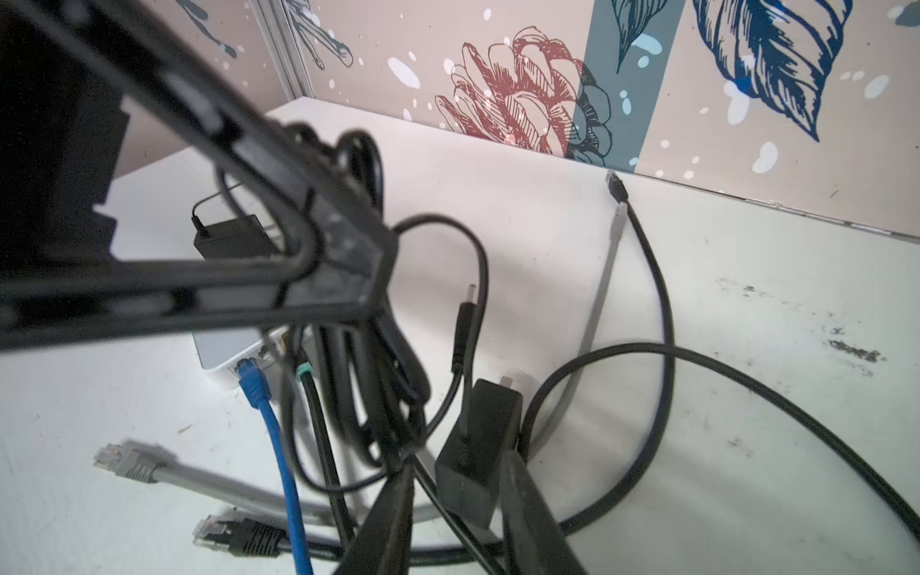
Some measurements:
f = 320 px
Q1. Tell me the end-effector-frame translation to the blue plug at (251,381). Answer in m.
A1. In the end effector's own frame, reaching the blue plug at (251,381) takes a move of 0.131 m to the left, 0.058 m down and 0.098 m forward.

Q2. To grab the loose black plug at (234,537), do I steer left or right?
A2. Left, that's it.

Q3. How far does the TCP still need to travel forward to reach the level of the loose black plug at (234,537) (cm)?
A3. The loose black plug at (234,537): 2.9 cm.

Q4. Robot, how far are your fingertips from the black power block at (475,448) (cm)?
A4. About 4.8 cm straight-line.

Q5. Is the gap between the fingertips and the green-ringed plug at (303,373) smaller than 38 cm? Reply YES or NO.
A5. YES

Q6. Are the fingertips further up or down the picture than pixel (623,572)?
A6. In the picture, the fingertips appear further up.

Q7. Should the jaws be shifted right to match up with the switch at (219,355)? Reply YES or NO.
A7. NO

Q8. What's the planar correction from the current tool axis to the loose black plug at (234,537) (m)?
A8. The alignment correction needed for the loose black plug at (234,537) in the end effector's frame is 0.110 m to the left and 0.092 m down.

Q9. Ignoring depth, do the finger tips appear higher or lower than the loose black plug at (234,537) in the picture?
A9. The finger tips are higher in the picture.

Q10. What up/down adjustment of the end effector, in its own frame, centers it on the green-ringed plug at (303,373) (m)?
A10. Move the gripper 0.057 m down.

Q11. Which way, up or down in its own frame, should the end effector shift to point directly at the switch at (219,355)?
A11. For pointing at the switch at (219,355), the required vertical shift in the gripper's own frame is down.

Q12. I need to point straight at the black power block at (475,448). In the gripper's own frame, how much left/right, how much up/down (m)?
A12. Move the gripper 0.009 m to the right and 0.035 m down.

